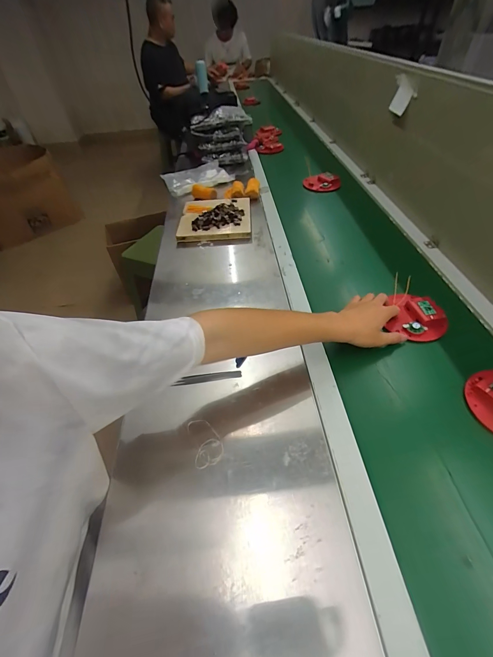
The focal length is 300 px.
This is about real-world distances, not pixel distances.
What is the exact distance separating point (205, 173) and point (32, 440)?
3.398ft

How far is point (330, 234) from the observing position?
3.380 ft

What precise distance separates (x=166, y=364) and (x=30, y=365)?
123 millimetres

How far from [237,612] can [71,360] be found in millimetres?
664

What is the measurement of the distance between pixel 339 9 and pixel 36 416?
9.156 feet

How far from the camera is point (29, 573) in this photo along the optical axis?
0.807 feet

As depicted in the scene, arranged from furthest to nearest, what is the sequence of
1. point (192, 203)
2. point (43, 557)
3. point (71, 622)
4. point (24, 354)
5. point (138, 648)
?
point (192, 203) > point (138, 648) > point (71, 622) > point (43, 557) > point (24, 354)

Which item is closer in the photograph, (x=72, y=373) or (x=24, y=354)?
(x=24, y=354)

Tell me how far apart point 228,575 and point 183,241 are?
70.1cm

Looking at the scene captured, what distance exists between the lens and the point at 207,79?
6.762 feet

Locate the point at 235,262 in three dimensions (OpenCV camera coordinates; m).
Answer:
(-0.026, -0.161, 0.734)

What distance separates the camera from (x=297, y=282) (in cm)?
66.7

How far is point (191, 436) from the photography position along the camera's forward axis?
535 millimetres

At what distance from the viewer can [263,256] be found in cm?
73.4

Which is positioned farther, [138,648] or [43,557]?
[138,648]

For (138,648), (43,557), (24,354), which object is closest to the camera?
(24,354)

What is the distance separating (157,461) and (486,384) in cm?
53.4

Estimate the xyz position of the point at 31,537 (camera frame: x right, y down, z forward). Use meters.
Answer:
(-0.173, 0.169, 0.241)

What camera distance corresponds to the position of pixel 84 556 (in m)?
0.377

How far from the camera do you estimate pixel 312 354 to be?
1.573 ft

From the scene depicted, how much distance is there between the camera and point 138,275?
4.262 ft

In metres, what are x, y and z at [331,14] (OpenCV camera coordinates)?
(0.537, -1.979, 1.883)

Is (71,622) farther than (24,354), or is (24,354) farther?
(71,622)
